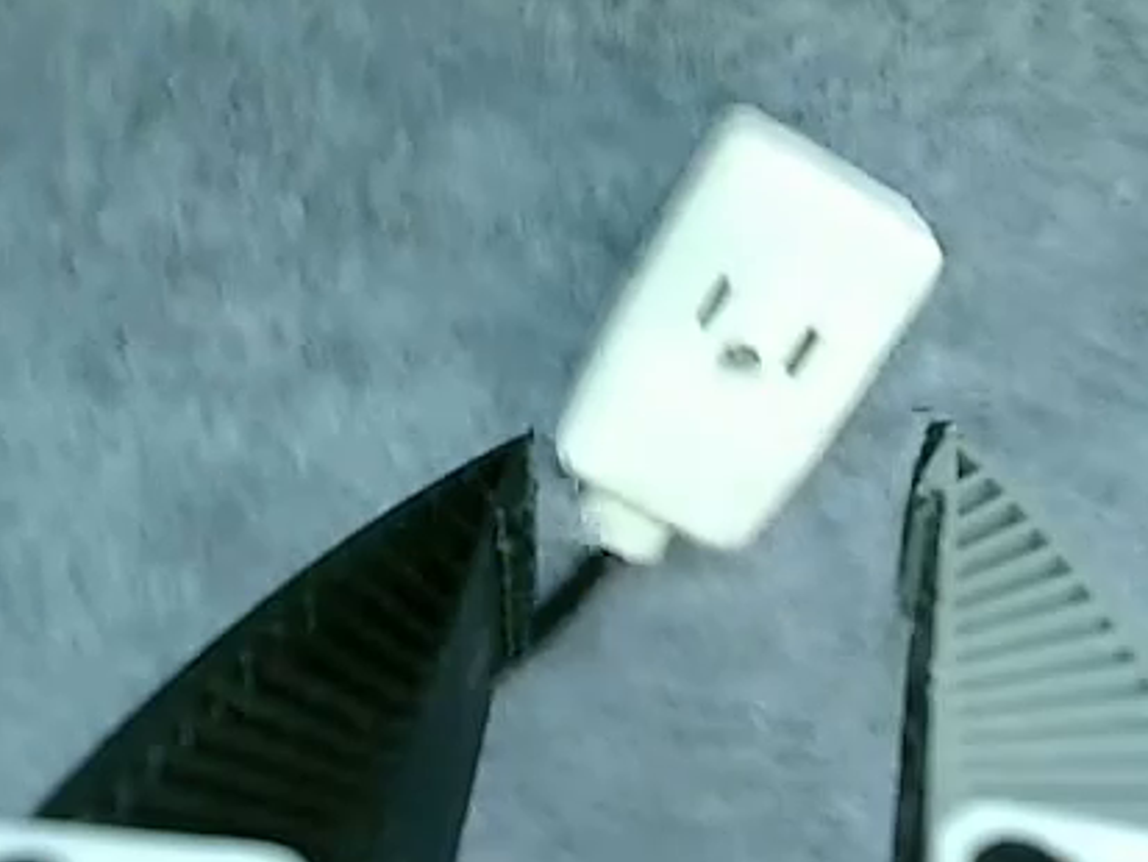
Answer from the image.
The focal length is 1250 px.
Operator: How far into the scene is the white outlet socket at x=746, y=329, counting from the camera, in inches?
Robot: 5.9
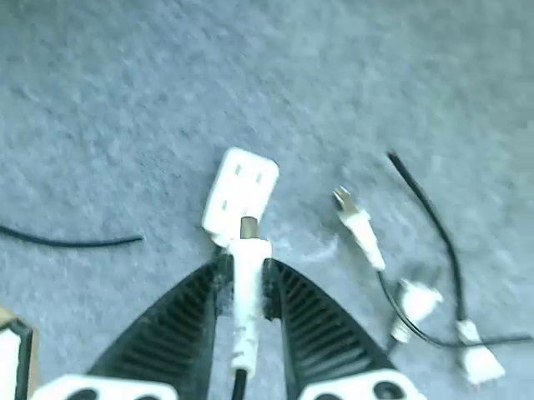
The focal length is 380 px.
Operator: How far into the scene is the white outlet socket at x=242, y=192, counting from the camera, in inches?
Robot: 8.3
